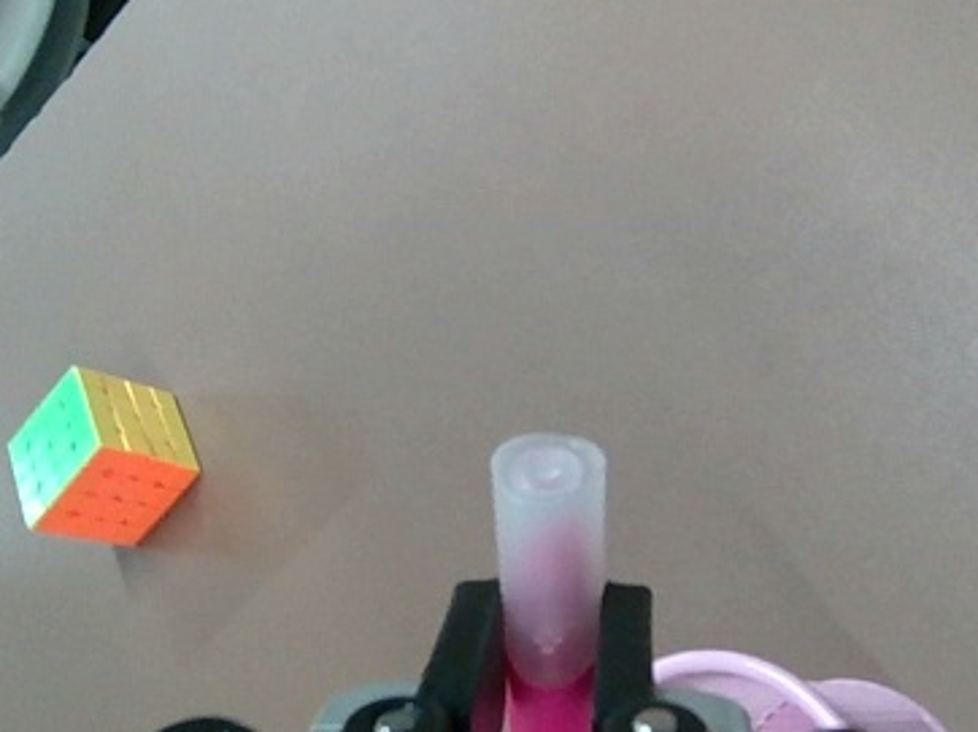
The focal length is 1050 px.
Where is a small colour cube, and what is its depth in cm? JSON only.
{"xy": [101, 457], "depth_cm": 49.8}
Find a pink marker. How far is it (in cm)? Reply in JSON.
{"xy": [549, 479], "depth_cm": 14.1}
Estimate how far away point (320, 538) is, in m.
0.48
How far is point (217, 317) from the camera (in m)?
0.57
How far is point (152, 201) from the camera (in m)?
0.65
